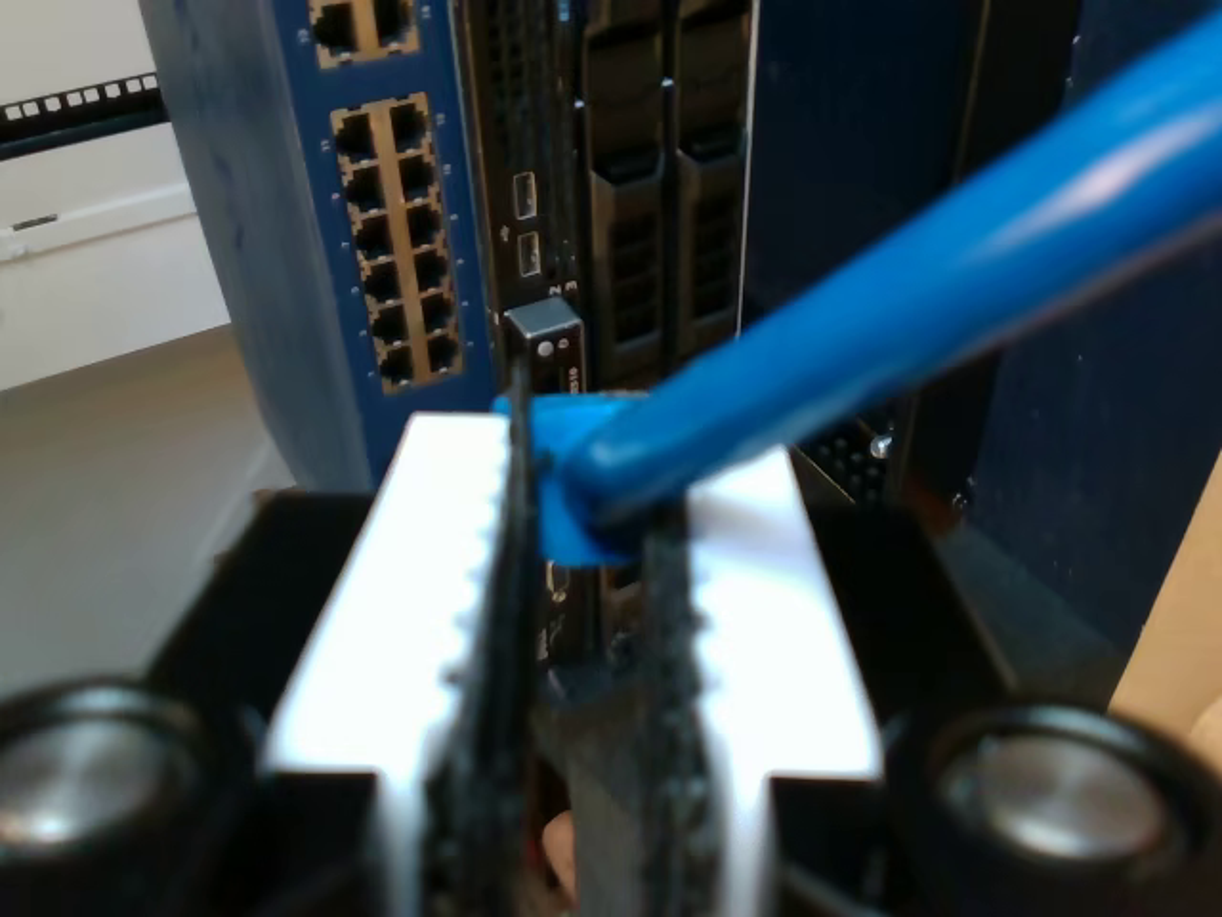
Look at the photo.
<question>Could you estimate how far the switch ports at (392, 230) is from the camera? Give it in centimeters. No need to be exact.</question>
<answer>34 cm</answer>
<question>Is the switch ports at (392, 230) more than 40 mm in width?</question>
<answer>No</answer>
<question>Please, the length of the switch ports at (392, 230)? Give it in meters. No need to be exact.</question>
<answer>0.09 m</answer>
